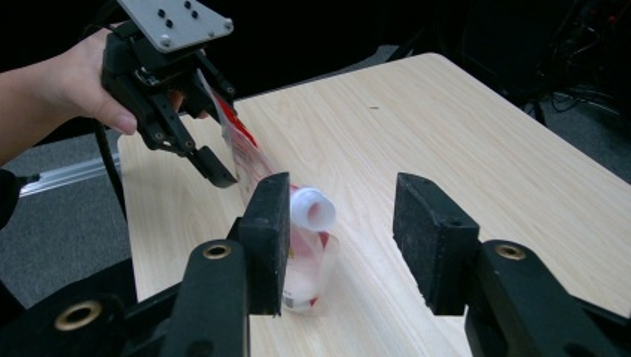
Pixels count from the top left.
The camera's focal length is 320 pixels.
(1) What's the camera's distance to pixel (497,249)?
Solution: Somewhere near 70 mm.
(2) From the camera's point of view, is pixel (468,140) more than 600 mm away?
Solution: No
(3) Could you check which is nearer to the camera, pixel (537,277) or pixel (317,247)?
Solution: Should be pixel (537,277).
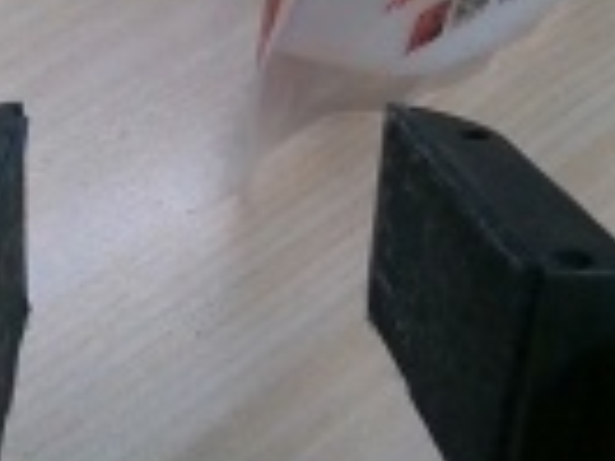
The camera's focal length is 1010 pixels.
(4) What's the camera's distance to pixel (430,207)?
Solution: Somewhere near 99 mm.
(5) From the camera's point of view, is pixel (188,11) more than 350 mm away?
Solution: No
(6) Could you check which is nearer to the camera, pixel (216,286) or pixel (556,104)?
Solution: Should be pixel (216,286).
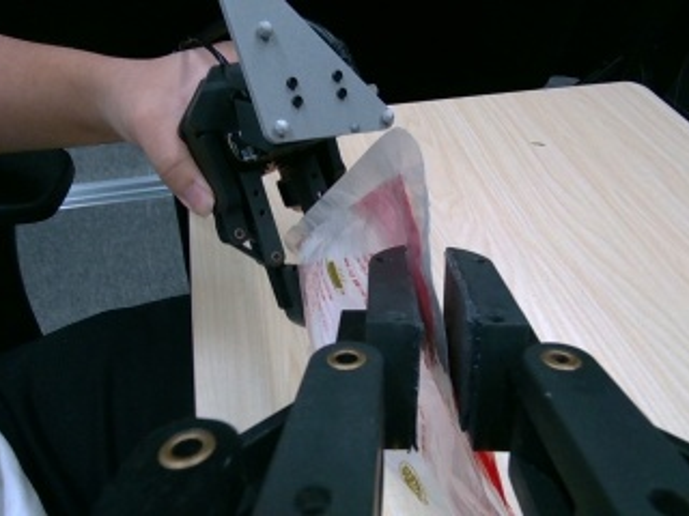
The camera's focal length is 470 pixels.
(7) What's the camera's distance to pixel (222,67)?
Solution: Somewhere near 217 mm.
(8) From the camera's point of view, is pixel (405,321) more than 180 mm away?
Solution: No
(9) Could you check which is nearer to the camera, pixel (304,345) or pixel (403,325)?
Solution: Should be pixel (403,325).
